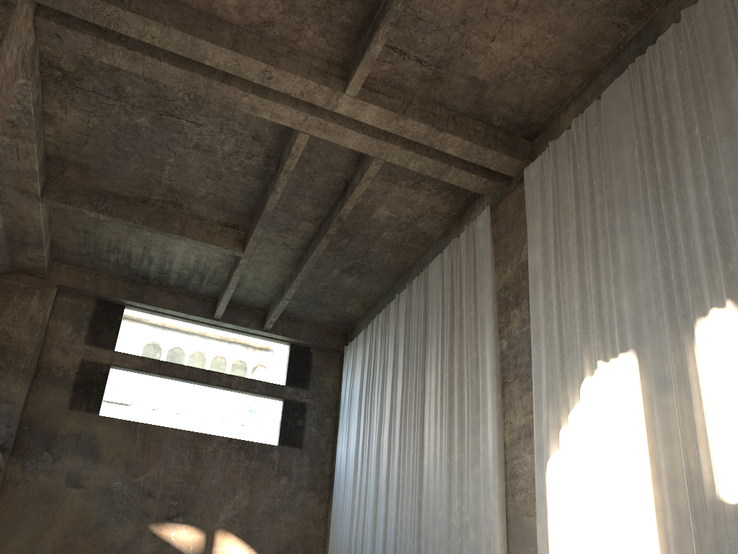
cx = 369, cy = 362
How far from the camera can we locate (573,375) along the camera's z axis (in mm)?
8802

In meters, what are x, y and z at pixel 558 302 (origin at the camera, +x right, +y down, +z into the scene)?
(2.82, -0.89, 9.42)

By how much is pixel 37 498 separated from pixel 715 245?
14.6 m

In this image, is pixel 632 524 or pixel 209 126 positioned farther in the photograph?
pixel 209 126

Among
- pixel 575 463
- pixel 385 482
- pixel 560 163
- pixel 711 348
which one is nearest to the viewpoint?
pixel 711 348

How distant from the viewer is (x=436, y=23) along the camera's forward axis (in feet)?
30.8

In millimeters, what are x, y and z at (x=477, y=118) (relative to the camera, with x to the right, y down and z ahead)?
(1894, -4257, 11058)

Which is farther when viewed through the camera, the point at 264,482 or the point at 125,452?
the point at 264,482

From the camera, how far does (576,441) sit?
843 centimetres

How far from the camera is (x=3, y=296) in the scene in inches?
618

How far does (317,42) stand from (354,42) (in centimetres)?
58

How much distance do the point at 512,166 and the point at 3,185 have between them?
1002 centimetres

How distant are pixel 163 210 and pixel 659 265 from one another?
1057 cm

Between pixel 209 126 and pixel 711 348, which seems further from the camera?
pixel 209 126

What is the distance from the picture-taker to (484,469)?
1033cm

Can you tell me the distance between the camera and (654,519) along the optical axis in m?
6.97

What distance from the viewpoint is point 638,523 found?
7175 mm

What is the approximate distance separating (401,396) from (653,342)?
280 inches

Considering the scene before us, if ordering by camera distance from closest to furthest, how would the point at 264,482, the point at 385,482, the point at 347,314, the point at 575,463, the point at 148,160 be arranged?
1. the point at 575,463
2. the point at 148,160
3. the point at 385,482
4. the point at 264,482
5. the point at 347,314

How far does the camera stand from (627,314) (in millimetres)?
8038

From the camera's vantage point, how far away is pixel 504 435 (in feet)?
33.9

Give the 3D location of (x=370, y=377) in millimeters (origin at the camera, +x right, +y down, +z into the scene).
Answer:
(28, 380, 16168)

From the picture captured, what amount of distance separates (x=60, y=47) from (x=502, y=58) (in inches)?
279
